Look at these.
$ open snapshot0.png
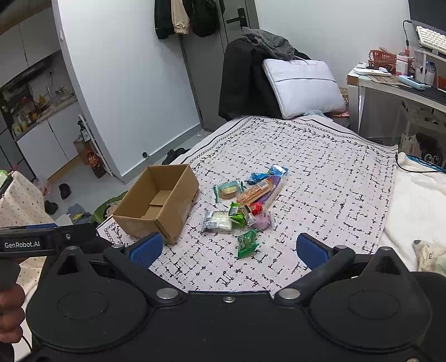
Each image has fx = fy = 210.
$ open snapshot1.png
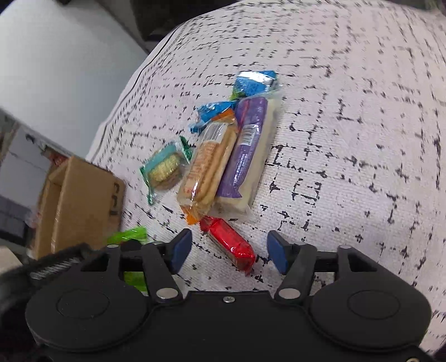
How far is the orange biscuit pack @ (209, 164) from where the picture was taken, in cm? About 17.4 cm
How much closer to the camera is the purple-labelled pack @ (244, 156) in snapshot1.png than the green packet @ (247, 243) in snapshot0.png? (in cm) 22.7 cm
